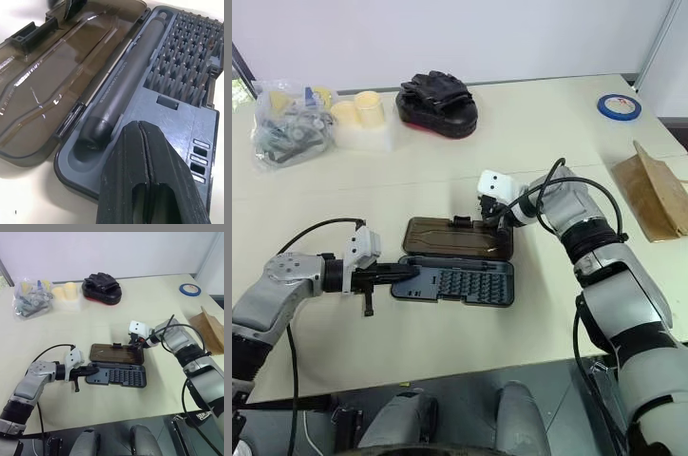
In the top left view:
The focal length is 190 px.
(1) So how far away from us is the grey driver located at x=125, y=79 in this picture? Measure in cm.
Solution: ~12.1 centimetres
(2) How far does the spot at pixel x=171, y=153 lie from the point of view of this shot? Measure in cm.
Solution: ~6.6 centimetres
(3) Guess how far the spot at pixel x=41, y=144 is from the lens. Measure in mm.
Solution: ~104 millimetres
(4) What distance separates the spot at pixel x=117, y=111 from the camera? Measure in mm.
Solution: ~107 millimetres
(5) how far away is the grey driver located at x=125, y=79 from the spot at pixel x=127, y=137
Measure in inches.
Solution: ~2.2 inches
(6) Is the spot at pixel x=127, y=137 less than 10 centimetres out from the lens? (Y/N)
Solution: Y
